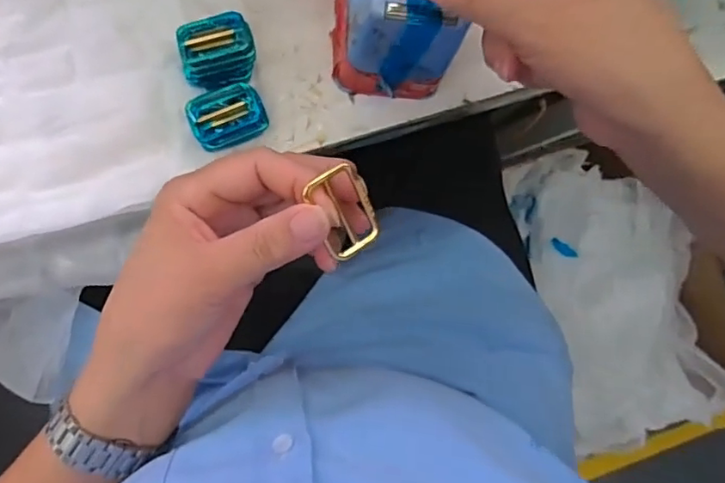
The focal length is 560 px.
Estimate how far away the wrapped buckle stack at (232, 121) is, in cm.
36.4
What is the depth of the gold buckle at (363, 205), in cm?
27.2
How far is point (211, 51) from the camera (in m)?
0.34
